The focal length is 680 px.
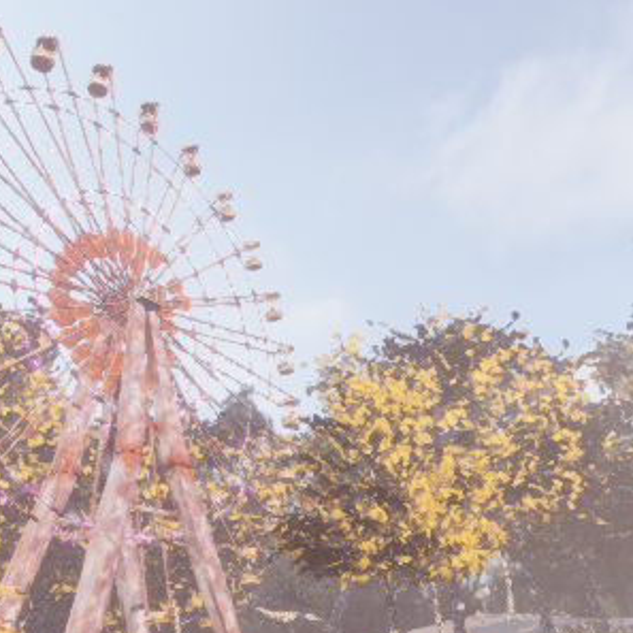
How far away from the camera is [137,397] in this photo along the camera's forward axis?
4297 cm

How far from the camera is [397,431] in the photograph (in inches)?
1656

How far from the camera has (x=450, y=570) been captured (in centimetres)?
4214

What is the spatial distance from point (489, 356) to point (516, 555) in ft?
102

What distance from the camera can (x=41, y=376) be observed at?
72466 millimetres

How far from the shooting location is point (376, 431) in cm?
4279

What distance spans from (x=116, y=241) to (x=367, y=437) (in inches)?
905

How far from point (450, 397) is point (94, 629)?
33598 mm

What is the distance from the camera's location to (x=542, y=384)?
3170 inches

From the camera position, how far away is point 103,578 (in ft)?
114

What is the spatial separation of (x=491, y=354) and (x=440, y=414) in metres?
8.34

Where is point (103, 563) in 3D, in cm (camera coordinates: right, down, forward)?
(-1122, 1303, 3526)

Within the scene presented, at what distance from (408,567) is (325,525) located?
9.59 metres

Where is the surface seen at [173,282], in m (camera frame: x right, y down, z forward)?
(-11.49, -2.60, 54.06)

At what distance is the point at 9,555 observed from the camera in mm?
67361

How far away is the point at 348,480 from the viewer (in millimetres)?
44491

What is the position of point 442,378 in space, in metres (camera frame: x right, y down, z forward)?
(10.31, 5.25, 56.89)

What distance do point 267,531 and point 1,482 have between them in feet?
92.2
